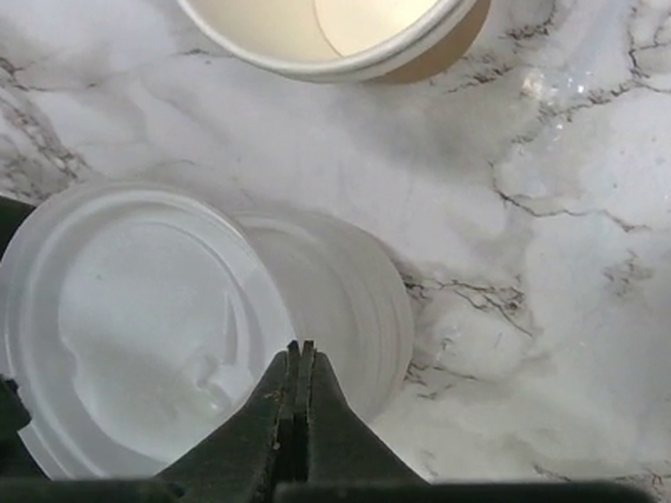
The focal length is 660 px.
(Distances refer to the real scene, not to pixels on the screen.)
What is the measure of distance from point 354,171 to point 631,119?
10.2 centimetres

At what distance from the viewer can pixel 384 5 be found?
0.811 ft

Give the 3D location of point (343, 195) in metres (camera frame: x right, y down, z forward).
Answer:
(0.003, -0.022, 0.266)

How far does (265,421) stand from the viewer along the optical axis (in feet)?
0.332

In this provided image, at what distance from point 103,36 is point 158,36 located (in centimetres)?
2.8

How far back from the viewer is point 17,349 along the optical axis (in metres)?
0.175

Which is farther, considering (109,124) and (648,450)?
(109,124)

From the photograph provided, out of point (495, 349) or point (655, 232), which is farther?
point (495, 349)

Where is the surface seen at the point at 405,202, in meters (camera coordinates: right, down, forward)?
(0.027, -0.019, 0.259)

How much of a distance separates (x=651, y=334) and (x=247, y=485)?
20.2 centimetres

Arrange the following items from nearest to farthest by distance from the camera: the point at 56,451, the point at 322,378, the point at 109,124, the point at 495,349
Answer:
the point at 322,378
the point at 56,451
the point at 495,349
the point at 109,124

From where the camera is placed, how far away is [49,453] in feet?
0.579

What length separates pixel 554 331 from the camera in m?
0.246

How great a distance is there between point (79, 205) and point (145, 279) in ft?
0.081

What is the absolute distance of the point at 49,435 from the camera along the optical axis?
177 millimetres

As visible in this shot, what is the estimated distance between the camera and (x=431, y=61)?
21.8 centimetres

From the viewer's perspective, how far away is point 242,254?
16.5 cm

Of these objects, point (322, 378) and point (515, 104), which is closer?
point (322, 378)

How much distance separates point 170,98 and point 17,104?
8.2 centimetres

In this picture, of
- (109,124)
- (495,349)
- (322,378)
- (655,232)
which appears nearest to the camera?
(322,378)

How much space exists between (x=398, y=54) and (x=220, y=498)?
4.56 inches

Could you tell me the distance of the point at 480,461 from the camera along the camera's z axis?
0.258 meters

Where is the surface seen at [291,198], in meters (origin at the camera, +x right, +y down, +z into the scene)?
(-0.018, -0.021, 0.273)
